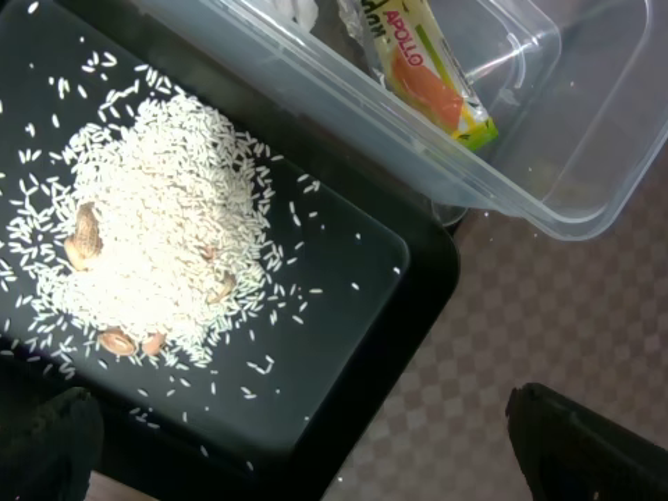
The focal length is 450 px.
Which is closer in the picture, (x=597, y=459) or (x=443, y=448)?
(x=597, y=459)

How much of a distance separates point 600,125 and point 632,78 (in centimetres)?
2.5

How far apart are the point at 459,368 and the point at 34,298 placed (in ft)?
0.81

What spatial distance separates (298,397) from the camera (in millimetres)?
264

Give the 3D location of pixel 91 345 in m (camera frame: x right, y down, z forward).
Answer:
(-0.130, 0.051, 0.231)

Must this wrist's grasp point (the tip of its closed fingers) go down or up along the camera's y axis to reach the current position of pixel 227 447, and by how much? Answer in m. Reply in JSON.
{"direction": "down", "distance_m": 0.080}

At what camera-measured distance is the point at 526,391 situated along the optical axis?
9.2 cm

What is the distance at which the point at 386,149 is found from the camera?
19.7 centimetres

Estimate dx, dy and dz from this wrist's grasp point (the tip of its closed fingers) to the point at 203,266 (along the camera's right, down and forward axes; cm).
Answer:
(-6.2, -2.5, 14.5)

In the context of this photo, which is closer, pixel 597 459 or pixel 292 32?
pixel 597 459

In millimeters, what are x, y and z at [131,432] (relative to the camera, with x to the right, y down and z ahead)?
(-111, 99, 238)

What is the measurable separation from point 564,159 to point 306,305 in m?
0.15

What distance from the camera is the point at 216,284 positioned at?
243 millimetres

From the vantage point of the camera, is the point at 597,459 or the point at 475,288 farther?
the point at 475,288

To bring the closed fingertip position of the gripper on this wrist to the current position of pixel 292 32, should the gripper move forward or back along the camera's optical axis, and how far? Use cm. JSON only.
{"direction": "forward", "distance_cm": 4.8}

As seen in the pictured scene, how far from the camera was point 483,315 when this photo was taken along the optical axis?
0.29m

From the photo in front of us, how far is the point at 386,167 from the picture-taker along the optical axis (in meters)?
0.23

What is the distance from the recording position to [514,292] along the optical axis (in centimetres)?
29.3

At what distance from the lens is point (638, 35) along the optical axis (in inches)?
8.47

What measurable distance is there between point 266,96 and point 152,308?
12.5 centimetres

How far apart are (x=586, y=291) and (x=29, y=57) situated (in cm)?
35.2

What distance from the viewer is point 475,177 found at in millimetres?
170

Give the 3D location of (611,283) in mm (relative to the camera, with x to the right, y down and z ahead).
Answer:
(184, 22, 312)

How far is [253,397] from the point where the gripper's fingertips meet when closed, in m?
0.17

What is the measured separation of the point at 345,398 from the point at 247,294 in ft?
0.27

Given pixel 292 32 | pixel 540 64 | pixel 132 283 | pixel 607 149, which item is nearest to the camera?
pixel 292 32

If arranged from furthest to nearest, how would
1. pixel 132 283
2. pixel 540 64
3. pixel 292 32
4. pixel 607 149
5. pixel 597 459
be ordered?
pixel 540 64 → pixel 132 283 → pixel 607 149 → pixel 292 32 → pixel 597 459
